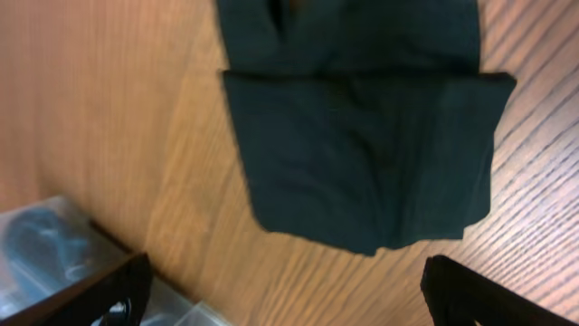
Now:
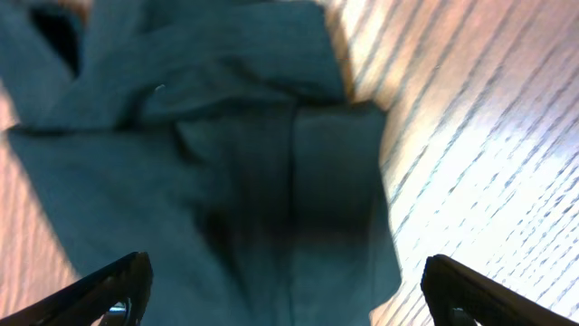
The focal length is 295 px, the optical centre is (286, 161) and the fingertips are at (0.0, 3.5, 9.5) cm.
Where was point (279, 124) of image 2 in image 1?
[433, 85]
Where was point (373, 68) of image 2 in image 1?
[502, 48]
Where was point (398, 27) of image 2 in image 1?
[530, 19]
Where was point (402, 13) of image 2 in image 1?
[536, 9]
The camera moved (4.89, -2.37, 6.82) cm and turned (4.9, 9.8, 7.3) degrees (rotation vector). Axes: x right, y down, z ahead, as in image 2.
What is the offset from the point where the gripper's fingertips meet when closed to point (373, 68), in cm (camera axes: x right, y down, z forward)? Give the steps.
In image 1: (502, 48)
Lens distortion: small
Corrected for the turn = (502, 48) rotated by (-4.9, -9.8, -7.3) degrees = (416, 65)
Shift in x = 416 − 373 = 43 px
Pixels from centre = 416 − 286 = 130 px
Depth = (focal length × move right − pixels from centre × move ahead) ÷ shift = (295 × 4.89 − 130 × 6.82) ÷ 43 = (1442.55 − 886.6) ÷ 43 = 555.95 ÷ 43 = 12.9 cm
Right of the camera = (x − centre x) × depth ÷ focal length = (373 − 286) × 12.9 ÷ 295 = 3.8 cm
Down from the camera = (y − centre y) × depth ÷ focal length = (68 − 161) × 12.9 ÷ 295 = -4.1 cm
Offset = (right, down, depth) − fingertips = (3.8, -4.1, 12.9) − (0.0, 3.5, 9.5) = (3.8, -7.6, 3.4) cm
Between the fingers? no
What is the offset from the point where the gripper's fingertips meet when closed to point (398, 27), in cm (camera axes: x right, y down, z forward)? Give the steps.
In image 1: (530, 19)
Lens distortion: small, but there's too little parallax to triangulate reliably
Depth ≈ 11.5 cm
Right of the camera = (x − centre x) × depth ÷ focal length = (398 − 286) × 11.5 ÷ 295 = 4.4 cm
Down from the camera = (y − centre y) × depth ÷ focal length = (27 − 161) × 11.5 ÷ 295 = -5.2 cm
Offset = (right, down, depth) − fingertips = (4.4, -5.2, 11.5) − (0.0, 3.5, 9.5) = (4.4, -8.7, 2.0) cm
Between the fingers? no
